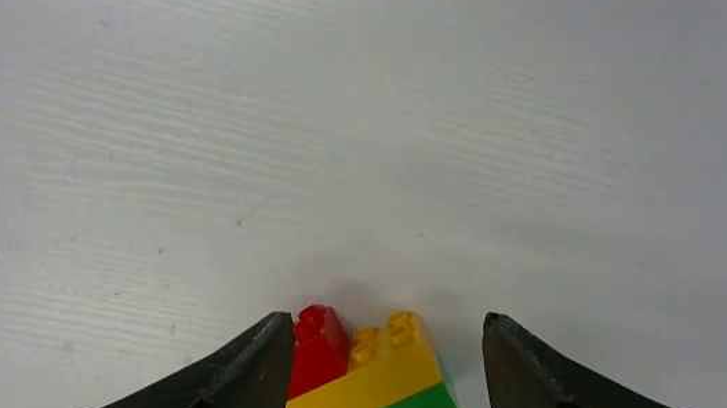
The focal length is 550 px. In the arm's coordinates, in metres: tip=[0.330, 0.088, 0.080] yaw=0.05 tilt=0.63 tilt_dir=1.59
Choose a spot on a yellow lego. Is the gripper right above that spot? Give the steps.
Yellow lego: pixel (392, 367)
Spot straight below the gripper: (384, 256)
Gap right in the image ≈ 0.002 m
Gap up in the image ≈ -0.035 m
Image right, in the arm's axes = (cos(yaw), sin(yaw)) = (cos(0.05), sin(0.05)) = (0.999, 0.050)
Image up, in the arm's axes = (-sin(yaw), cos(yaw)) = (-0.050, 0.999)
Move = gap right · image right + gap up · image up = 0.002 · (0.999, 0.050) + (-0.035) · (-0.050, 0.999) = (0.004, -0.035) m
Target = tip + move = (0.330, 0.088) + (0.004, -0.035) = (0.334, 0.053) m
Distance to move = √(0.004² + (-0.035)²) = 0.035 m
Lined up (within 0.02 m)? 0.035 ≥ 0.02, so no
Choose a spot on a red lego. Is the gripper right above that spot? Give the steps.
Red lego: pixel (322, 353)
Spot straight below the gripper: (384, 256)
Gap right in the image ≈ -0.024 m
Gap up in the image ≈ -0.030 m
Image right, in the arm's axes = (cos(yaw), sin(yaw)) = (cos(0.05), sin(0.05)) = (0.999, 0.050)
Image up, in the arm's axes = (-sin(yaw), cos(yaw)) = (-0.050, 0.999)
Move = gap right · image right + gap up · image up = -0.024 · (0.999, 0.050) + (-0.030) · (-0.050, 0.999) = (-0.022, -0.031) m
Target = tip + move = (0.330, 0.088) + (-0.022, -0.031) = (0.308, 0.057) m
Distance to move = √((-0.022)² + (-0.031)²) = 0.038 m
Lined up (within 0.02 m)? 0.038 ≥ 0.02, so no
